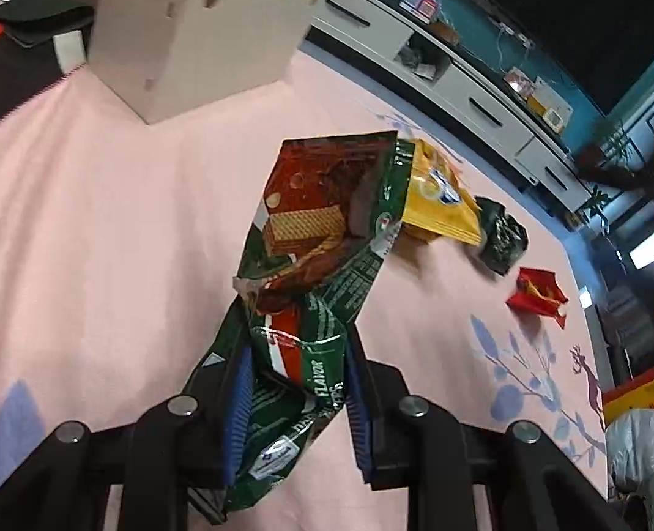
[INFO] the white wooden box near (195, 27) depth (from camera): 19.6 cm
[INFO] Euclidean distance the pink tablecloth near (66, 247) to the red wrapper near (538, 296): 40.8 cm
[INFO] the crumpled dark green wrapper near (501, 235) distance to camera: 34.2 cm
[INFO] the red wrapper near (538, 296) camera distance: 35.2 cm
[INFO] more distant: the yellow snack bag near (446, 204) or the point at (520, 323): the point at (520, 323)
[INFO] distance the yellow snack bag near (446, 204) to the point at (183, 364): 20.3 cm
